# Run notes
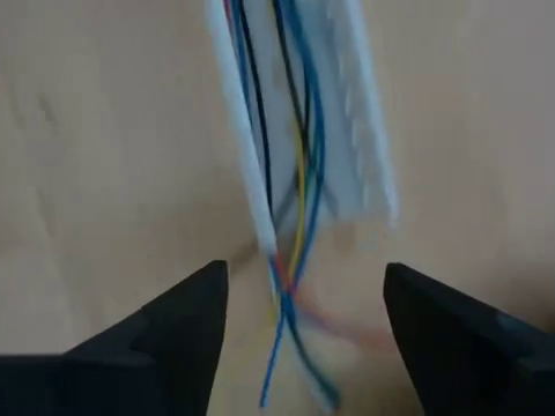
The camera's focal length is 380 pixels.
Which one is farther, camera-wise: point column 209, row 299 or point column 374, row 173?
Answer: point column 374, row 173
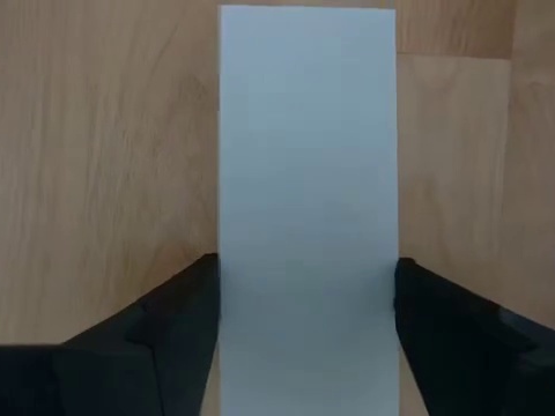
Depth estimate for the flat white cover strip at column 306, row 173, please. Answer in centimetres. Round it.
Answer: 11 cm
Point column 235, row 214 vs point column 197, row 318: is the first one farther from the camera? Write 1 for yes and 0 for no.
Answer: 1
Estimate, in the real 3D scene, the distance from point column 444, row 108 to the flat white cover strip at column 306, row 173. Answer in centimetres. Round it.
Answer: 5 cm
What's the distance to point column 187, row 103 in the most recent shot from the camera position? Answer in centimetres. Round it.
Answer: 12 cm
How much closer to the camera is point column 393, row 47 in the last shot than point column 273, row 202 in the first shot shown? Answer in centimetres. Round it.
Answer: 7 cm
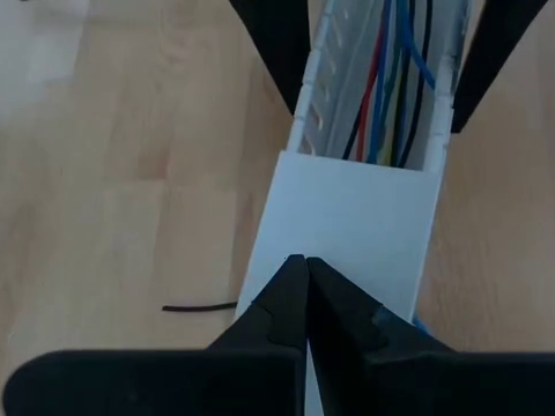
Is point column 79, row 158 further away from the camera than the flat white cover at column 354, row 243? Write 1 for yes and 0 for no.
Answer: 1
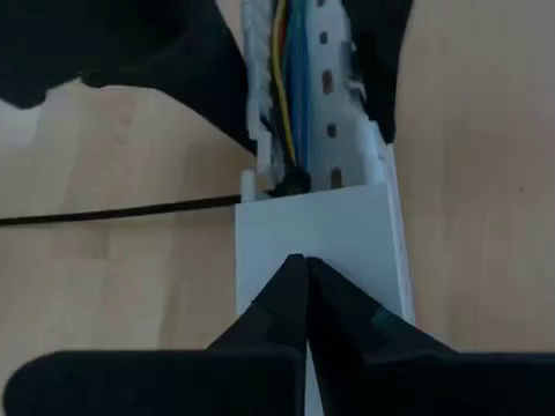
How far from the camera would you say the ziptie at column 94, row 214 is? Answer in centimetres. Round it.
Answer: 25 cm
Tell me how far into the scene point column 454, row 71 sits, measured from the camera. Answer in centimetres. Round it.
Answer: 19 cm
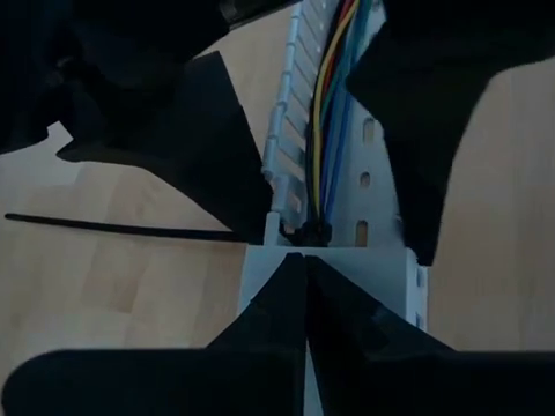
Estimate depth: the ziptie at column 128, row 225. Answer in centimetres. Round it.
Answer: 21 cm
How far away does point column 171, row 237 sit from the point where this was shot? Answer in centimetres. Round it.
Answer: 19 cm
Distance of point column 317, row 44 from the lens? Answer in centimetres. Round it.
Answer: 13 cm
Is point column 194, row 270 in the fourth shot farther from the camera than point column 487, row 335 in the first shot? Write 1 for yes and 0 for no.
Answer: 1
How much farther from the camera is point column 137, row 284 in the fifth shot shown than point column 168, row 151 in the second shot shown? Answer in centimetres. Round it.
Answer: 8 cm
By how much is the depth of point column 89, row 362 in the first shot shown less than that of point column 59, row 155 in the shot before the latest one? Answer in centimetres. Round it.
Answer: 24 cm
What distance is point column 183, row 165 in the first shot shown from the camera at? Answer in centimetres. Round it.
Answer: 17 cm
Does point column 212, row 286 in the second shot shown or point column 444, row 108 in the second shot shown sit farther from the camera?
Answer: point column 444, row 108 in the second shot shown
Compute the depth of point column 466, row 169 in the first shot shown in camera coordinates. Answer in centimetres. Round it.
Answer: 18 cm
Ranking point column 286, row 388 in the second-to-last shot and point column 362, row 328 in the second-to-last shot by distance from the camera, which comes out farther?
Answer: point column 362, row 328 in the second-to-last shot
